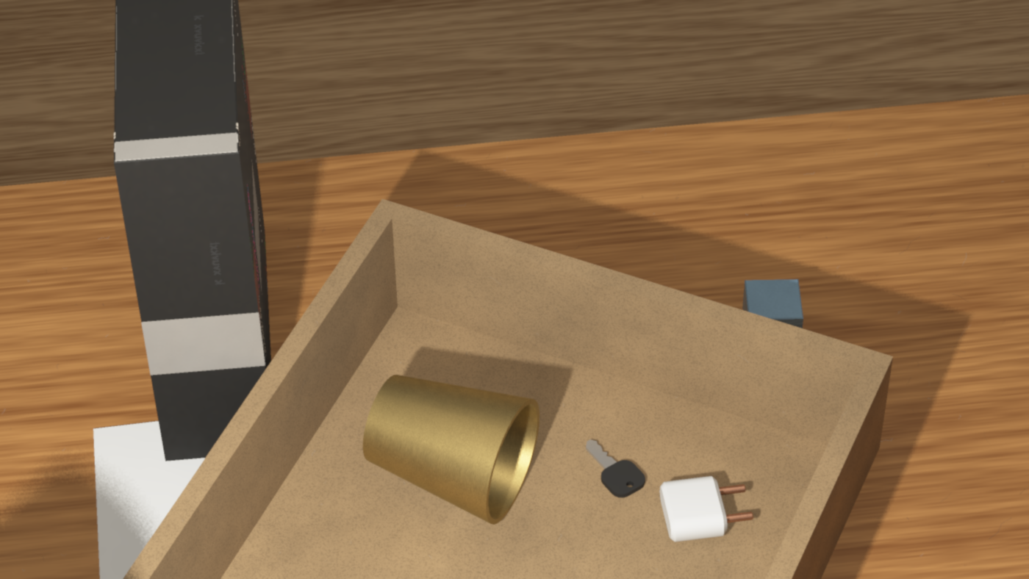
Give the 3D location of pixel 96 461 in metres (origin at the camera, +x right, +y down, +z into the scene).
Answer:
(-0.229, 0.094, 1.381)

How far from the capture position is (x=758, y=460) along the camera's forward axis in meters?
1.38

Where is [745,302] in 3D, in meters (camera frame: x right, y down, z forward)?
(0.132, 0.007, 1.437)

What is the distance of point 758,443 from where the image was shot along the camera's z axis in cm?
138.3

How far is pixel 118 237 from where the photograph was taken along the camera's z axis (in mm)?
1502

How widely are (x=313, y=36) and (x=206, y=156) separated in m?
1.73

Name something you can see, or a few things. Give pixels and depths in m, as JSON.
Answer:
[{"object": "plug", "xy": [697, 508], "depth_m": 1.332}, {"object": "cup", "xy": [454, 441], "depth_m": 1.308}]

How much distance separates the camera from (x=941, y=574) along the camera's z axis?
1.32 meters

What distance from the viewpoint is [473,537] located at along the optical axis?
134.1cm

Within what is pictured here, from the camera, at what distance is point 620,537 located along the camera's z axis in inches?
52.74

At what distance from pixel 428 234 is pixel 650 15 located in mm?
1587

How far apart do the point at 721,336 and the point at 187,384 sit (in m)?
0.29

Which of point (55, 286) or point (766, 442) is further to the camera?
point (55, 286)

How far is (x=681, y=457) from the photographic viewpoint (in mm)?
1377

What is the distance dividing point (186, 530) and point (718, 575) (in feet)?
0.92

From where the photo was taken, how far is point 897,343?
1.44m

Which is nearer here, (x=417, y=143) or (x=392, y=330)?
(x=392, y=330)

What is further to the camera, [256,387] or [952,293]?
[952,293]
